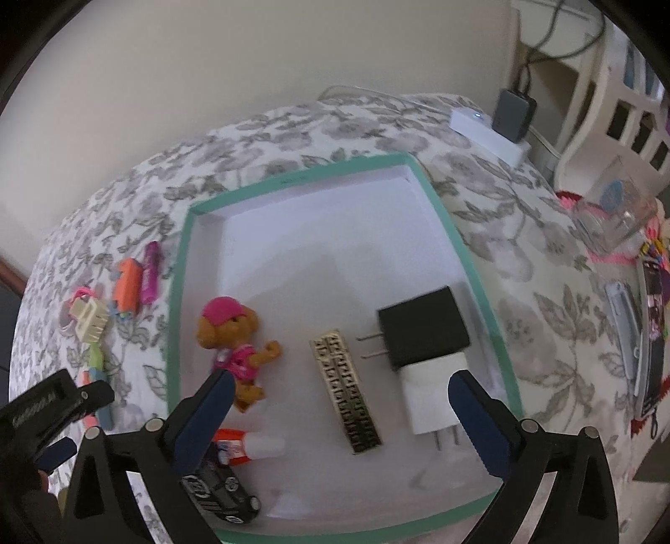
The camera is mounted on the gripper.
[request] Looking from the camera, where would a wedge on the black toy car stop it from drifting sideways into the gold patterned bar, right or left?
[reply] right
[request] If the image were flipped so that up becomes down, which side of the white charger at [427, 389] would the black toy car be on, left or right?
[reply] left
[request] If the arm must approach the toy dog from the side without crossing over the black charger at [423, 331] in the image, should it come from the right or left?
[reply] left
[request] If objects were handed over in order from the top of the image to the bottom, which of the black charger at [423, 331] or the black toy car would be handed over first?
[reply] the black charger
